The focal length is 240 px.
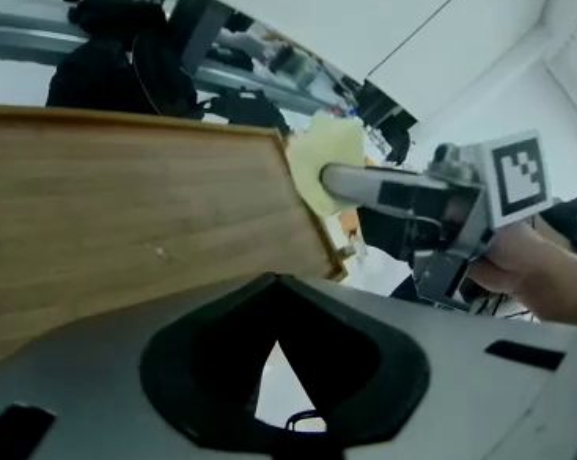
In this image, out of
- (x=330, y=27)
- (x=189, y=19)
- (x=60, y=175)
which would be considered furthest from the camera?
(x=330, y=27)

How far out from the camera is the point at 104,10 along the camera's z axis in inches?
15.43

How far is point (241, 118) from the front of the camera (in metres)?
0.801

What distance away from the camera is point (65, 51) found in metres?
0.357

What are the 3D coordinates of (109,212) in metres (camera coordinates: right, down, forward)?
(-0.180, -0.008, 0.206)

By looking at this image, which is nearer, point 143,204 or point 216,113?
point 143,204

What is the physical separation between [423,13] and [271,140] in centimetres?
99.5

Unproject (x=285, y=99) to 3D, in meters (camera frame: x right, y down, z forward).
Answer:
(-0.009, -0.663, 1.089)

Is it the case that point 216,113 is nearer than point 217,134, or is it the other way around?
point 217,134

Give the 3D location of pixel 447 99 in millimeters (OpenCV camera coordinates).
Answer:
(1623, -1188, 1891)

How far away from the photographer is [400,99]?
1.383 metres

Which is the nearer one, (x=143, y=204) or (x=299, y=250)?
(x=143, y=204)

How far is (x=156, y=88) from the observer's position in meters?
0.506

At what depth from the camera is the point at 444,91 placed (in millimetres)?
1628

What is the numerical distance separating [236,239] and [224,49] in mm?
1001

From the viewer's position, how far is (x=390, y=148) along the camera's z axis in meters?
1.987

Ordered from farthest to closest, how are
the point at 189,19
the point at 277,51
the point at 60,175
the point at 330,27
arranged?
the point at 277,51 > the point at 330,27 > the point at 189,19 > the point at 60,175

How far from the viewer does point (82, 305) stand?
17.1 cm

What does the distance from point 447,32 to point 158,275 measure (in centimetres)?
158.6

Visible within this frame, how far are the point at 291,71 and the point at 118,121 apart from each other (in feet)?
4.753

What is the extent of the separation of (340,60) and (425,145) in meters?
2.047

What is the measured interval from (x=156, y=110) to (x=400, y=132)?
7.082 feet

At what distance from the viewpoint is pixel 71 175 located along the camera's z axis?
0.182m
